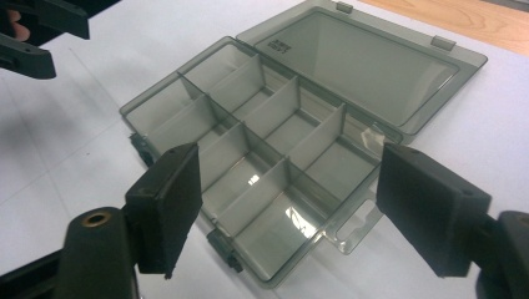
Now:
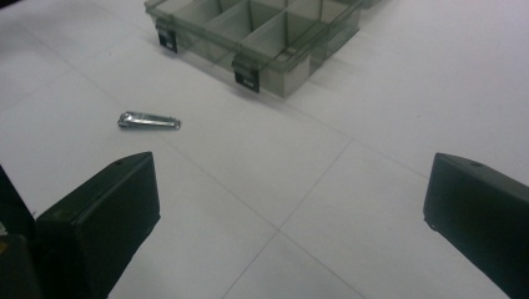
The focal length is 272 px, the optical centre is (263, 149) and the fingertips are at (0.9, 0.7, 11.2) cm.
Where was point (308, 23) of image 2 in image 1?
[317, 185]
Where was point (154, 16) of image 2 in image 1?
[130, 127]
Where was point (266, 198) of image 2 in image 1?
out of view
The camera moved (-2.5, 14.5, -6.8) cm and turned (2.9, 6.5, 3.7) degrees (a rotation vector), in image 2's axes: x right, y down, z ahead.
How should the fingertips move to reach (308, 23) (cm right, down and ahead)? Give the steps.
Match in image 1: (317, 185)
Lens distortion: small
Corrected for the turn = (317, 185) rotated by (-2.9, -6.5, -3.7) degrees = (288, 196)
Disparity in y = 196 - 23 = 173 px
Pixels from centre = 196 - 149 = 47 px
Depth = (focal length * move down - pixels from centre * move ahead) / disparity = (272 * 14.5 - 47 * (-6.8)) / 173 = (3944 - (-319.6)) / 173 = 4263.6 / 173 = 24.6 cm
Right of the camera = (x - centre x) * depth / focal length = (308 - 263) * 24.6 / 272 = 4.1 cm
Down from the camera = (y - centre y) * depth / focal length = (23 - 149) * 24.6 / 272 = -11.4 cm
Offset = (right, down, depth) - fingertips = (4.1, -11.4, 24.6) - (0.9, 0.7, 11.2) = (3.2, -12.1, 13.4) cm
Between the fingers? no
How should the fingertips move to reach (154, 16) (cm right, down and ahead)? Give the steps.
Match in image 1: (130, 127)
Lens distortion: small
Corrected for the turn = (130, 127) rotated by (-2.9, -6.5, -3.7) degrees = (89, 150)
Disparity in y = 150 - 16 = 134 px
Pixels from centre = 150 - 149 = 1 px
Depth = (focal length * move down - pixels from centre * move ahead) / disparity = (272 * 14.5 - 1 * (-6.8)) / 134 = (3944 - (-6.8)) / 134 = 3950.8 / 134 = 29.5 cm
Right of the camera: about -12.0 cm
Down from the camera: about -14.5 cm
Offset = (right, down, depth) - fingertips = (-12.0, -14.5, 29.5) - (0.9, 0.7, 11.2) = (-12.9, -15.2, 18.3) cm
Between the fingers? no
